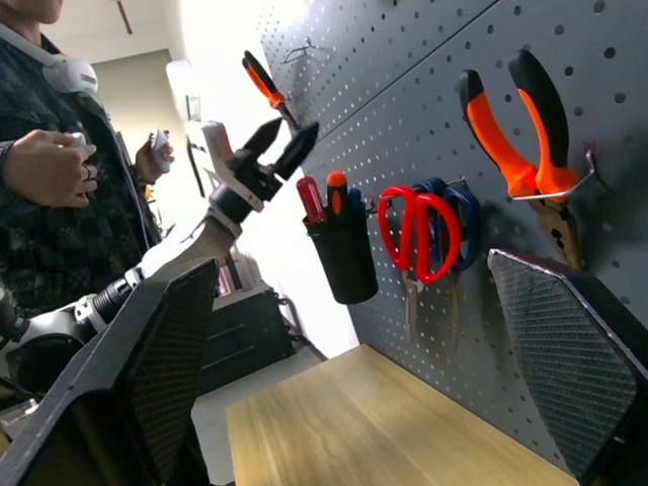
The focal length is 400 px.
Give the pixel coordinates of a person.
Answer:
(47,172)

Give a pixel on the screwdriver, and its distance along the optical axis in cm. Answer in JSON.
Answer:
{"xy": [311, 198], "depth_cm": 45.0}

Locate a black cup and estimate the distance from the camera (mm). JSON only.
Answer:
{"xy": [345, 259], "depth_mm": 475}

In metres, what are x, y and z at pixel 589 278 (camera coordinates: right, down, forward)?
(0.050, 0.007, 0.074)

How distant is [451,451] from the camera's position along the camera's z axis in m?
0.42

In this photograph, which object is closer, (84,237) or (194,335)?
(194,335)

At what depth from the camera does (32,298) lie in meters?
0.85

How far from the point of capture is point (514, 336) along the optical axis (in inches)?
3.73

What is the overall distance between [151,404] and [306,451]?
50.9cm

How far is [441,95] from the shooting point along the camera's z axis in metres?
0.35

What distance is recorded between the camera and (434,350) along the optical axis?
0.51 meters

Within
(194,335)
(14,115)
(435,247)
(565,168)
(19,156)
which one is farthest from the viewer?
(14,115)

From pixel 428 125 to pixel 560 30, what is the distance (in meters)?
0.15

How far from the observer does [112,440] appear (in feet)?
0.20

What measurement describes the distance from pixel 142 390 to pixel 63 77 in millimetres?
1032

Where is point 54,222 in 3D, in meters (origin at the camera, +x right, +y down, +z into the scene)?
(-0.583, -0.044, 0.872)

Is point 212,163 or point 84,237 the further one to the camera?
point 84,237

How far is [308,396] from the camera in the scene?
65.2 centimetres

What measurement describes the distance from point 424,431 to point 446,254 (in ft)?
0.80

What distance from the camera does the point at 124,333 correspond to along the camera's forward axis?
65mm
